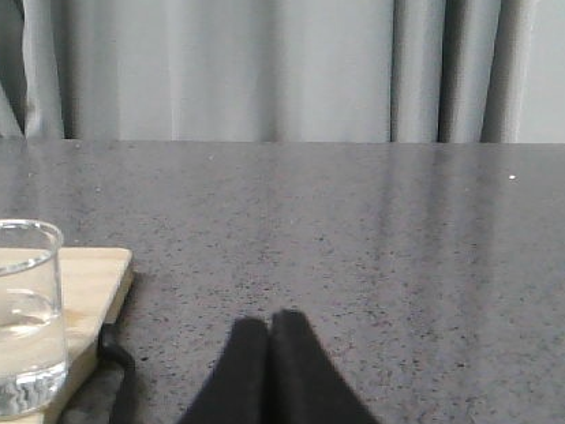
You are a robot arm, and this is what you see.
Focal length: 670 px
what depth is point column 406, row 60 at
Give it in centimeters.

Approx. 68.2 centimeters.

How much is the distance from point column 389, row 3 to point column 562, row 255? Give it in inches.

Approx. 12.8 inches.

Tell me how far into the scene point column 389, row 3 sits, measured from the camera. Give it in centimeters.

Approx. 65.7 centimeters.

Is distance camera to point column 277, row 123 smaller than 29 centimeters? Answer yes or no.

No.

